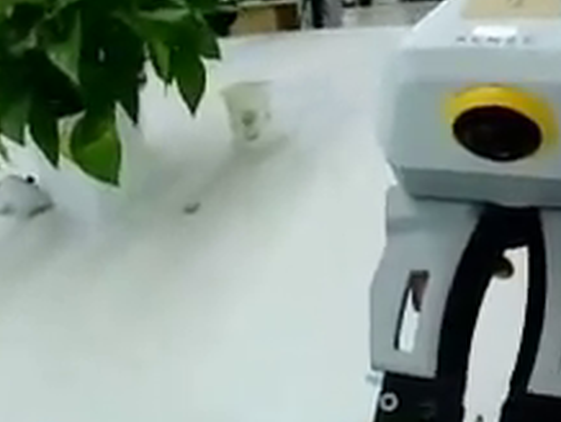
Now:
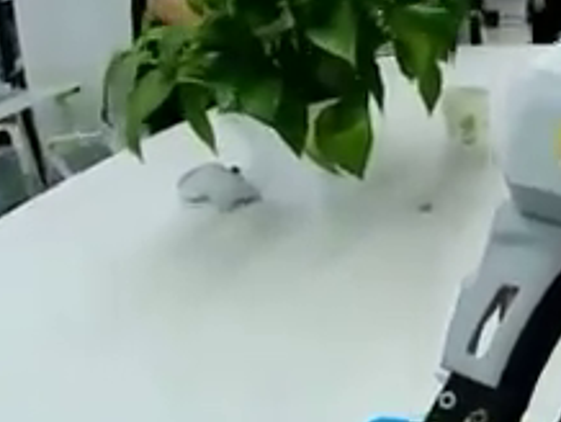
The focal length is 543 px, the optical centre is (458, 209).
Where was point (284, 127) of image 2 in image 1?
[41, 142]
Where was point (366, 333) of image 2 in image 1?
[97, 343]
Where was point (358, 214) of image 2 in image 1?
[131, 221]
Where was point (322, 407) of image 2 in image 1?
[47, 416]
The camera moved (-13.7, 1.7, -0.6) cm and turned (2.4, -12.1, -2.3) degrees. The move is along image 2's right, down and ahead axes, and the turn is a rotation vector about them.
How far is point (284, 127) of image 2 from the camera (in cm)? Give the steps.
Match in image 1: (41, 142)
Lens distortion: too large to triangulate
Depth by eye ≈ 47.6 cm
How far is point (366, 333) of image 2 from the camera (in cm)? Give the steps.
Match in image 1: (97, 343)
Lens distortion: too large to triangulate
Depth by eye ≈ 39.7 cm
